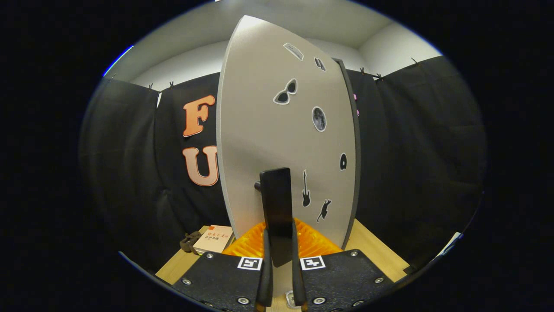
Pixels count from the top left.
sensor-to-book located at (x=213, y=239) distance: 54 cm
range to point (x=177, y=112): 71 cm
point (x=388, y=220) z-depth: 87 cm
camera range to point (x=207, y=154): 75 cm
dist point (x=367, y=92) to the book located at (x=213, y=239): 150 cm
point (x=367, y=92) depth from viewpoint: 84 cm
